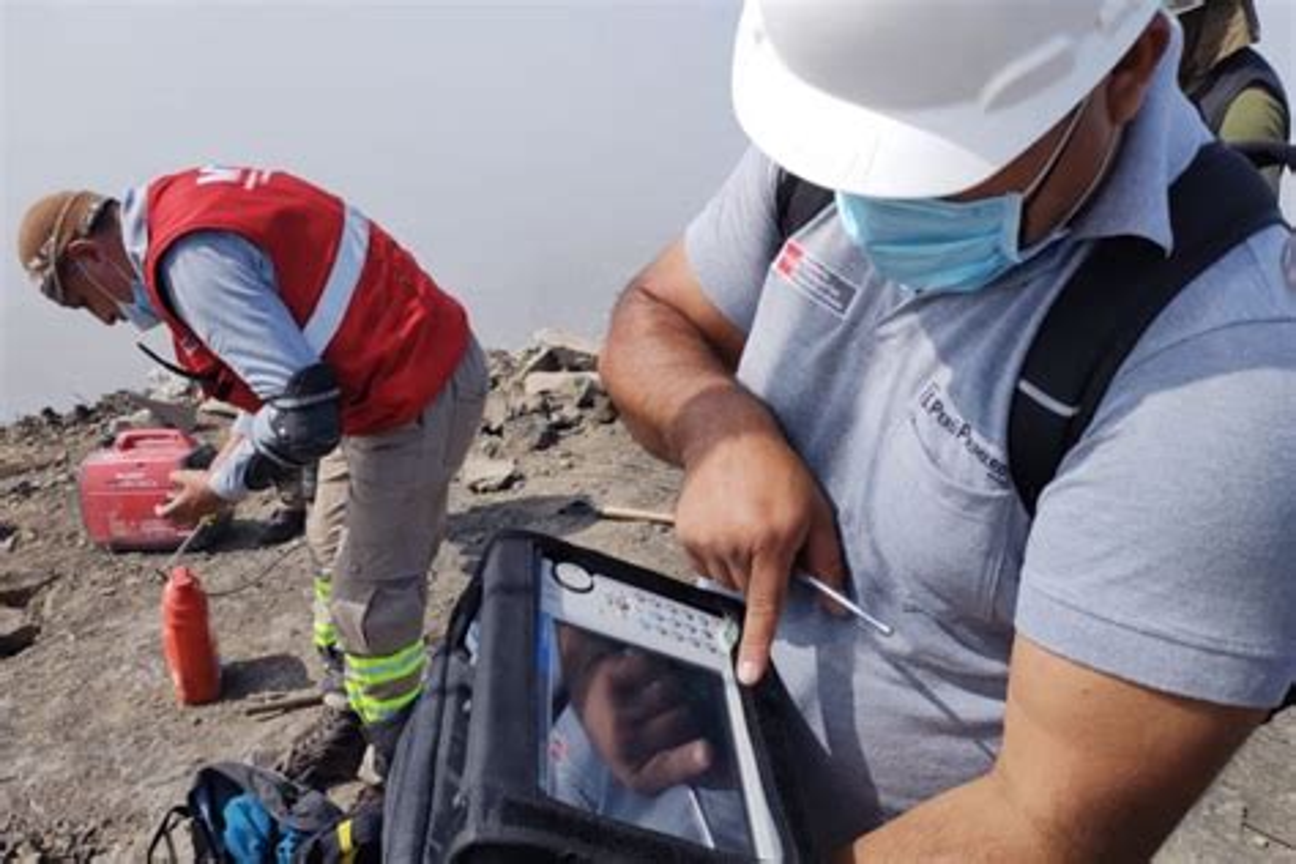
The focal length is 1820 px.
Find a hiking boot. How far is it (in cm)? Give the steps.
Location: (326, 750)
Endpoints: (288, 777), (359, 720)
Apparent size = sqrt((359 - 288)^2 + (777 - 720)^2) = 91 px
True size ≈ 20.2 cm
Depth = focal length * true size / apparent size = 1820 * 20.2 / 91 = 404.0 cm
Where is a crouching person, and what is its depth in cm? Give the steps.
Location: (304, 397)
Endpoints: (184, 173), (419, 687)
Apparent size = sqrt((419 - 184)^2 + (687 - 173)^2) = 565 px
True size ≈ 117.2 cm
Depth = focal length * true size / apparent size = 1820 * 117.2 / 565 = 377.5 cm
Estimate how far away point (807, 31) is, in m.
2.206
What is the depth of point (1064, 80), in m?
2.163
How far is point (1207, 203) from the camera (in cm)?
217.2
